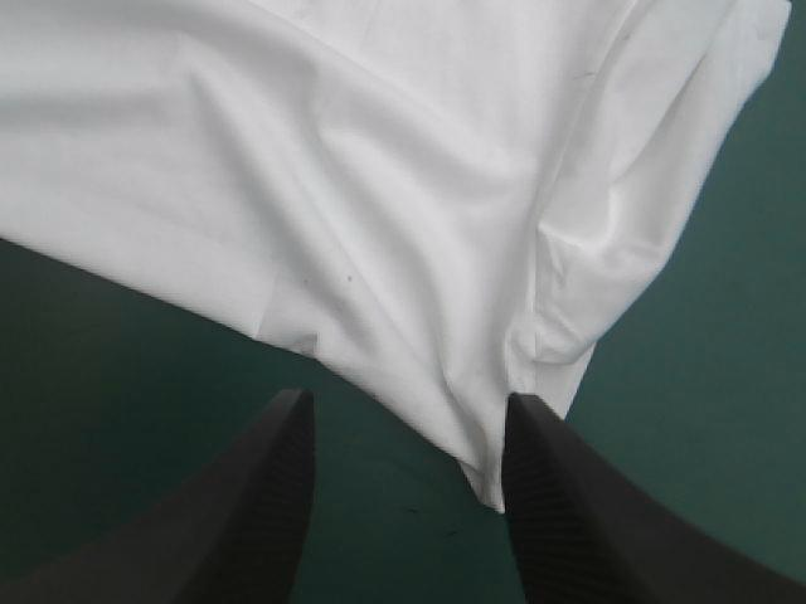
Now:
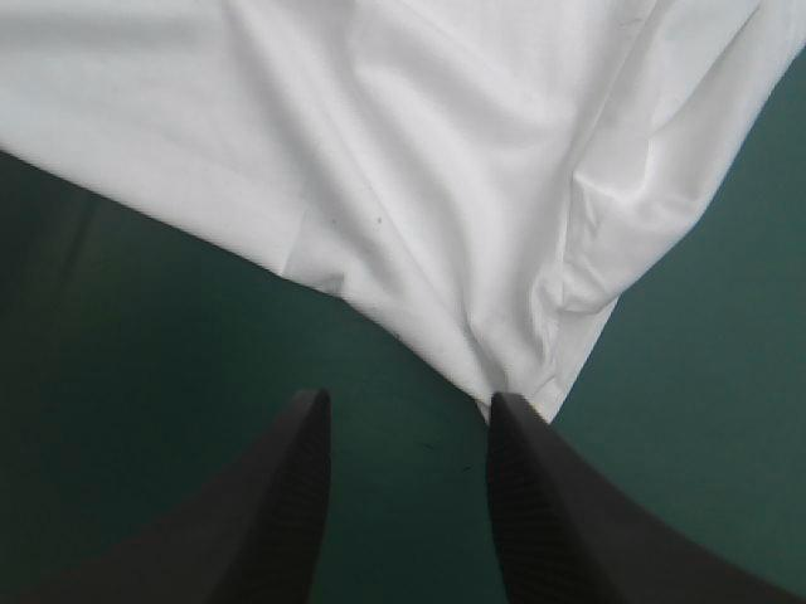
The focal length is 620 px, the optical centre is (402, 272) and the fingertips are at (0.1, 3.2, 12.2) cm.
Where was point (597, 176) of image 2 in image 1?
[561, 226]
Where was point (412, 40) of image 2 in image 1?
[375, 104]
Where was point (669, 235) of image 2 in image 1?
[637, 282]
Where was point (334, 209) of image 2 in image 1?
[305, 269]
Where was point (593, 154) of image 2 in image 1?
[556, 204]
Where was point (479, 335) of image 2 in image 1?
[456, 391]
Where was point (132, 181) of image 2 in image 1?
[103, 250]
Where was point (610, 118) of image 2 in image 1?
[569, 169]
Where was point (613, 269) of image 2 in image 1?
[585, 318]
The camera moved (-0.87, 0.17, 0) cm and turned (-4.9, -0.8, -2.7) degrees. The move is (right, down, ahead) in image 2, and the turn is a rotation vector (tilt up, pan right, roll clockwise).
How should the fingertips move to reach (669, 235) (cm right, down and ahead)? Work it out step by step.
In image 1: (637, 282)
Lens distortion: small
Corrected for the turn = (637, 282) rotated by (4.9, 0.8, 2.7) degrees = (648, 240)
Disparity in x = 648 - 669 = -21 px
Pixels from centre = 648 - 402 = 246 px
Depth = (focal length * move right - pixels from centre * move ahead) / disparity = (620 * (-0.87) - 246 * 0) / (-21) = (-539.4 - 0) / (-21) = -539.4 / (-21) = 25.7 cm
Right of the camera = (x - centre x) * depth / focal length = (669 - 402) * 25.7 / 620 = 11.1 cm
Down from the camera = (y - centre y) * depth / focal length = (235 - 272) * 25.7 / 620 = -1.5 cm
From the fingertips = (right, down, depth) - fingertips = (11.1, -1.5, 25.7) - (0.1, 3.2, 12.2) = (11.0, -4.7, 13.5) cm
Between the fingers? no
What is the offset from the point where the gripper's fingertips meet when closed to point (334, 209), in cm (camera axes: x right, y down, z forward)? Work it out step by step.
In image 1: (305, 269)
Lens distortion: small
Corrected for the turn = (305, 269) rotated by (4.9, 0.8, 2.7) degrees = (315, 212)
Disparity in x = 315 - 334 = -19 px
Pixels from centre = 315 - 402 = -87 px
Depth = (focal length * move right - pixels from centre * move ahead) / disparity = (620 * (-0.87) - (-87) * 0) / (-19) = (-539.4 - 0) / (-19) = -539.4 / (-19) = 28.4 cm
Right of the camera = (x - centre x) * depth / focal length = (334 - 402) * 28.4 / 620 = -3.1 cm
Down from the camera = (y - centre y) * depth / focal length = (209 - 272) * 28.4 / 620 = -2.9 cm
From the fingertips = (right, down, depth) - fingertips = (-3.1, -2.9, 28.4) - (0.1, 3.2, 12.2) = (-3.2, -6.1, 16.2) cm
Between the fingers? no
